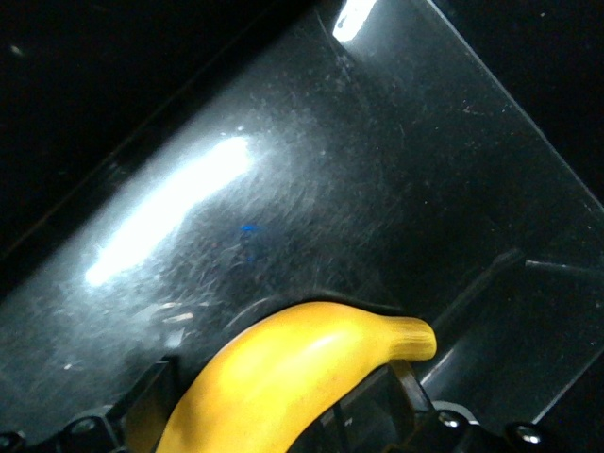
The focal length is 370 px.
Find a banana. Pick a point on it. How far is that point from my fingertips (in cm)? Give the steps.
Where the fingertips would meet: at (281, 368), depth ≈ 16.4 cm
Banana: at (286, 368), depth ≈ 13.4 cm
Ahead = object depth - fingertip depth = 13.4 - 16.4 = -3.0 cm
Right of the fingertips ≈ 0.4 cm
Down from the fingertips ≈ -1.2 cm
Straight-line distance = sqrt(ahead^2 + right^2 + down^2) = sqrt((-3.0)^2 + 0.4^2 + (-1.2)^2) = 3.3 cm
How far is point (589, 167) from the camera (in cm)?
16.0
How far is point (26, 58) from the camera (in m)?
0.086
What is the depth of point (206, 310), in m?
0.150
